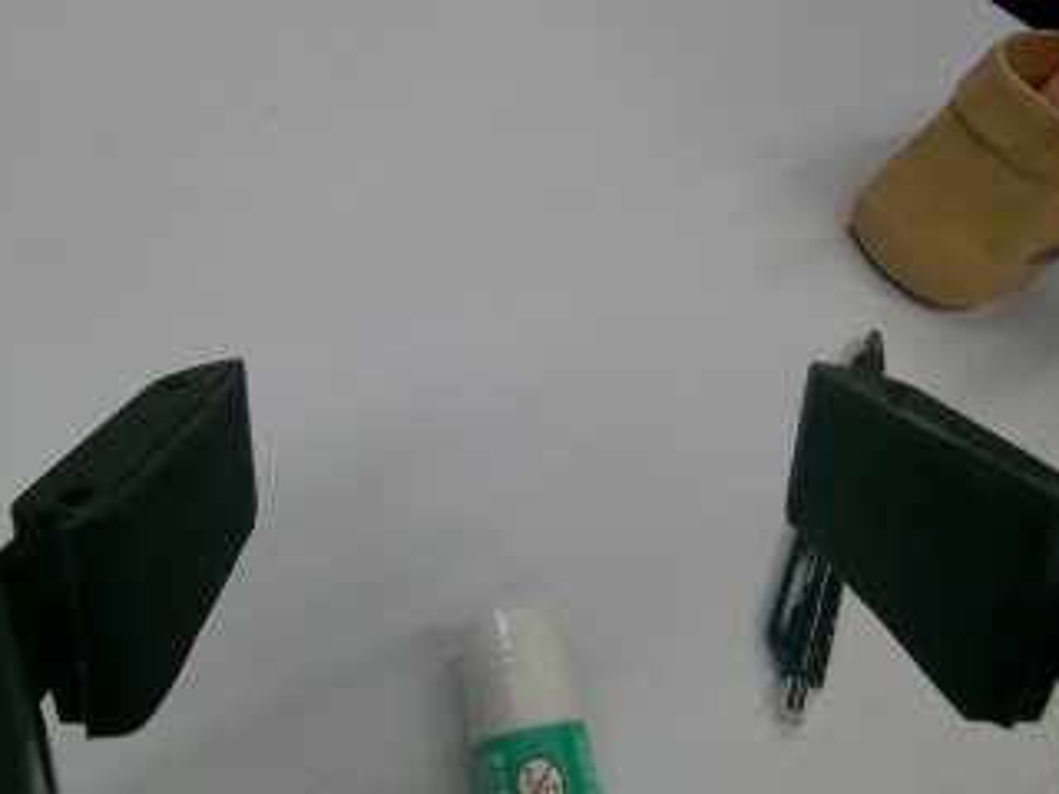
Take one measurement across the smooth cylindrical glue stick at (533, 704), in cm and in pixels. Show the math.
Actual size ≈ 2.5 cm
Endpoints: (466, 718), (577, 696)
Size in the image = sqrt((577 - 466)^2 + (718 - 696)^2) = 113 px
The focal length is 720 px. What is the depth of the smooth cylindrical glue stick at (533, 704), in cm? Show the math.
Distance from the camera = focal length * actual size / size in the image = 720 * 2.5 / 113 = 15.9 cm
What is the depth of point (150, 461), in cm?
7.6
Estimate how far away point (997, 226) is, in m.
0.250
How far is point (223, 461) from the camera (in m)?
0.092
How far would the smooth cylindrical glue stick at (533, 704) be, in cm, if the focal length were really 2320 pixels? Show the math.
Distance from the camera = focal length * actual size / size in the image = 2320 * 2.5 / 113 = 51.3 cm
